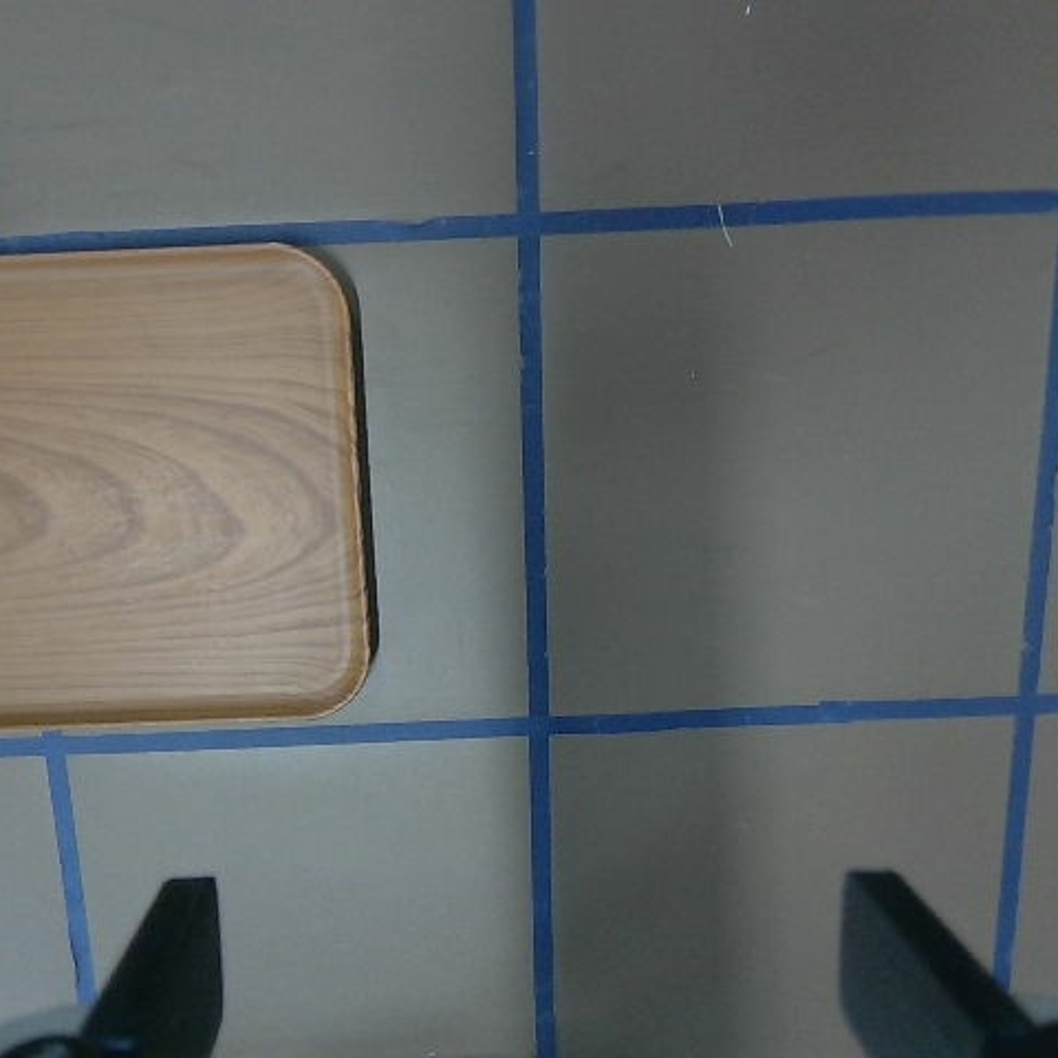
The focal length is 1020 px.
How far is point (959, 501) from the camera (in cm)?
48.0
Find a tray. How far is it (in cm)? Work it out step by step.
Location: (49, 486)
Edge pixels: (37, 257), (56, 726)
Apparent span = sqrt((56 - 37)^2 + (726 - 257)^2) = 469 px
Real span ≈ 22.4 cm
Distance from the camera = focal length * real span / apparent span = 1020 * 22.4 / 469 = 48.7 cm
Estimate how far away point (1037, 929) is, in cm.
53.0
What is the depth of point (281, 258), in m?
0.45
